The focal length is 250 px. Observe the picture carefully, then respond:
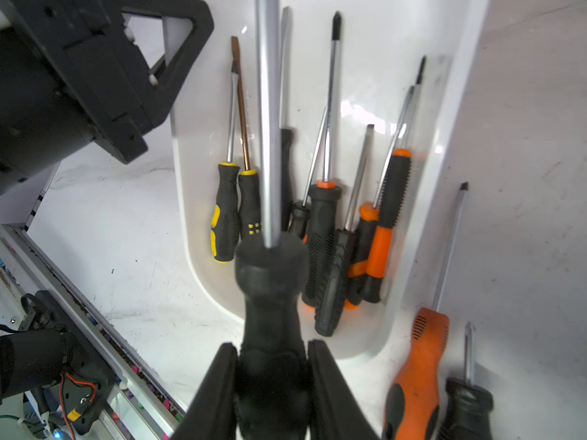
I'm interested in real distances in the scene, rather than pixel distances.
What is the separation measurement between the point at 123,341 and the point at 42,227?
0.275m

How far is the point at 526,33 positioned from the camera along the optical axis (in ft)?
0.755

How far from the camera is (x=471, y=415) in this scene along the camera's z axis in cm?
17.0

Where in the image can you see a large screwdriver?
(271, 297)

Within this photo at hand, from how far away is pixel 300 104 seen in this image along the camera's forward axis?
19.9 cm

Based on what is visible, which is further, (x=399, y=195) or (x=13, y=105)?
(x=399, y=195)

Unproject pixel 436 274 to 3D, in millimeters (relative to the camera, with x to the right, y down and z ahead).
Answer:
(114, 41, 212)

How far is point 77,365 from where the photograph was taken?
292mm

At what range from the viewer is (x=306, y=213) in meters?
0.202

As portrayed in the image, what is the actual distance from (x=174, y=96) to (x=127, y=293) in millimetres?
266

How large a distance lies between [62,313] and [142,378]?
170 millimetres

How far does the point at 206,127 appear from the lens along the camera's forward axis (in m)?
0.191

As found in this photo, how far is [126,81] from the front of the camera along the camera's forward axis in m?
0.114

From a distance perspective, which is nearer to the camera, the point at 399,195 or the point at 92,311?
the point at 399,195

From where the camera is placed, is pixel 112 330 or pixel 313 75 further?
pixel 112 330

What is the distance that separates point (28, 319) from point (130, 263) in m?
0.184

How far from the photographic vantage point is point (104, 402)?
27.9 cm

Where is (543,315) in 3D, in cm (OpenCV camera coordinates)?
(17.2, 6.2, 18.9)
